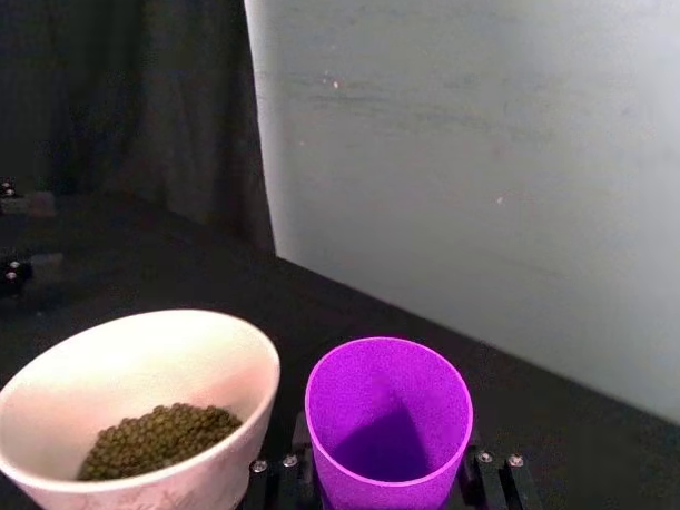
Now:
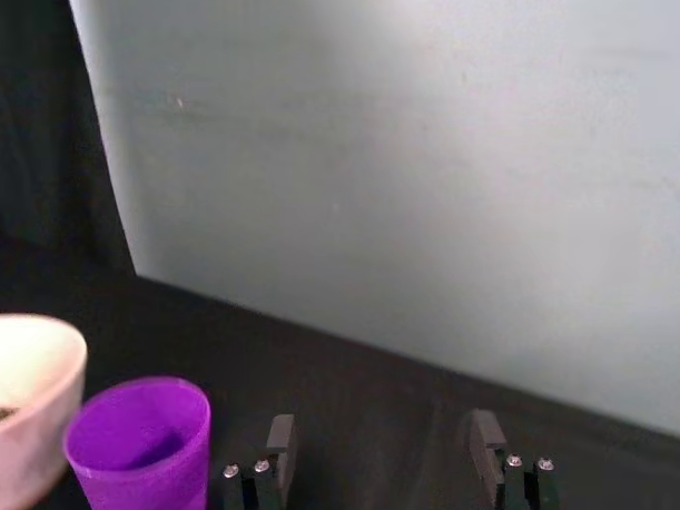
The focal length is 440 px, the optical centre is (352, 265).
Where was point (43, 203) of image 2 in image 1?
[203, 183]
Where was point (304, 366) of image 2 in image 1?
[489, 391]
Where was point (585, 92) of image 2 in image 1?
out of view
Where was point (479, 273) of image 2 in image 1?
[677, 291]
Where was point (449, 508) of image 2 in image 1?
out of view
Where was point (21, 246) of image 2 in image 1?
[189, 225]
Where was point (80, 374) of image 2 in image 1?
[276, 388]
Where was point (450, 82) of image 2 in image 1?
[673, 53]
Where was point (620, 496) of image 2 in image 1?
out of view
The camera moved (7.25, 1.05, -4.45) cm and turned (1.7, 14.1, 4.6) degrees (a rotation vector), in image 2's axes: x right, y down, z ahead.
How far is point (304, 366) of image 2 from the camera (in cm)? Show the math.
Same point in image 1: (489, 391)
Lens distortion: small
Without the rotation = (489, 391) rotated by (-1.7, -14.1, -4.6) degrees = (387, 392)
Parallax in x = 387 - 304 = 83 px
Pixels from centre = 387 - 352 = 35 px
Depth = (focal length × move right - pixels from centre × move ahead) / parallax = (440 × 7.25 - 35 × (-4.45)) / 83 = (3190 - (-155.75)) / 83 = 3345.75 / 83 = 40.3 cm
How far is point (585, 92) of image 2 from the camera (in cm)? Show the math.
Same point in image 1: out of view, so can't triangulate
Depth ≈ 53.6 cm
